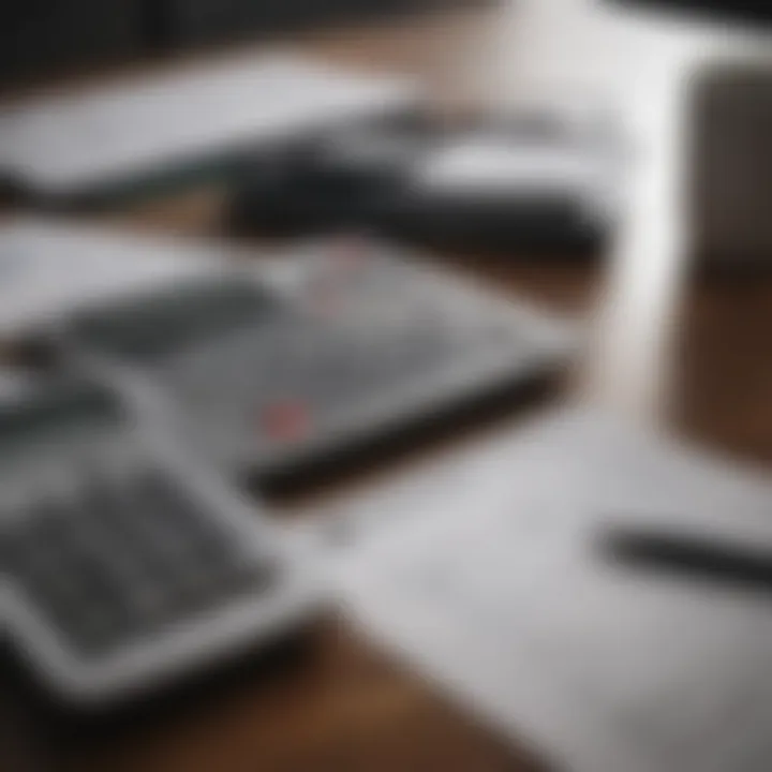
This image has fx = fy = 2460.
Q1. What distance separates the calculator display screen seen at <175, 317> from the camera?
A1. The depth is 94.8 centimetres.

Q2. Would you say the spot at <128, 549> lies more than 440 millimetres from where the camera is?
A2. yes

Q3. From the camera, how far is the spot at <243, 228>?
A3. Roughly 107.9 centimetres from the viewpoint.

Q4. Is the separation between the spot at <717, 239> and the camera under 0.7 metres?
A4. no

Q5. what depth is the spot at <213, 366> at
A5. Somewhere near 91.4 centimetres.

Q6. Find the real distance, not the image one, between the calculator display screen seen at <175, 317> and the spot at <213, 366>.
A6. It's about 4.3 centimetres.

